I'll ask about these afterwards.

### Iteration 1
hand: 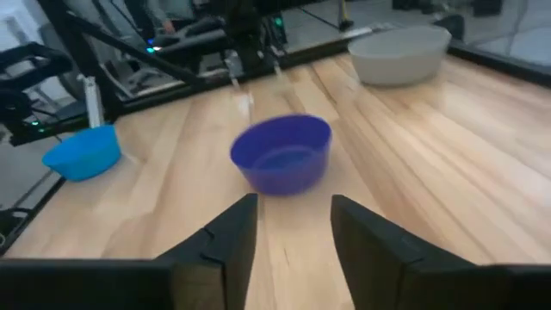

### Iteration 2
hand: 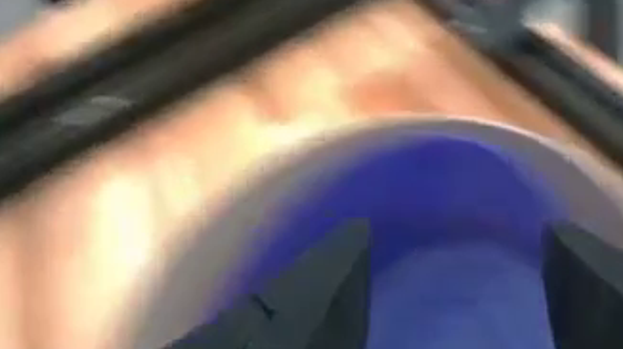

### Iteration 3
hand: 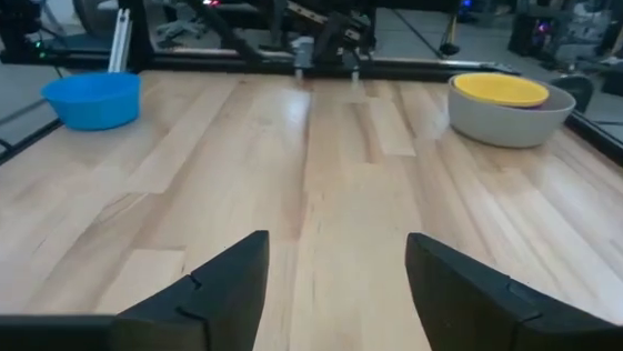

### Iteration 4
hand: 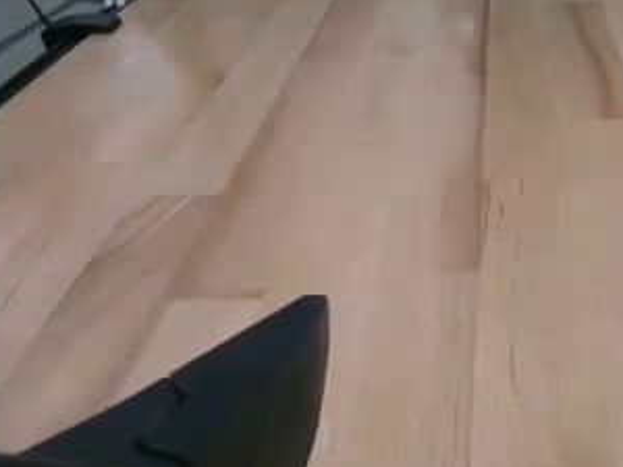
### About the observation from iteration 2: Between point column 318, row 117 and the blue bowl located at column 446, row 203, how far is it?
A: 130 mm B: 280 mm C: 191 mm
A

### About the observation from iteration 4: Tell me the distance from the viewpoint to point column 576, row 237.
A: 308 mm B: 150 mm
A

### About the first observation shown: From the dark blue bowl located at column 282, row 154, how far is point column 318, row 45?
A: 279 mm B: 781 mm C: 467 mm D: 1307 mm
C

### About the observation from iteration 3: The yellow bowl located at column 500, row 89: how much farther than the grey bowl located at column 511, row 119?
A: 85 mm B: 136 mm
A

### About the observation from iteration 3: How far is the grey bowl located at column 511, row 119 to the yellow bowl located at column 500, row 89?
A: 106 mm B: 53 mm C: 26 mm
A

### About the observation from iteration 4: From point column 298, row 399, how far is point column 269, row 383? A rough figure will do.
13 mm.

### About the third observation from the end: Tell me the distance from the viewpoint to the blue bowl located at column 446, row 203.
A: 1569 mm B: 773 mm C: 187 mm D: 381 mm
C

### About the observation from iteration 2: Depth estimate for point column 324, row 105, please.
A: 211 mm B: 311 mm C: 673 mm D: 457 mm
B

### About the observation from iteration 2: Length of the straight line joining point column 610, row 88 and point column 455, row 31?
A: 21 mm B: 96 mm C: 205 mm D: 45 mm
B

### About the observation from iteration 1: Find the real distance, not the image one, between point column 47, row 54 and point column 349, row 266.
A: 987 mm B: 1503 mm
A

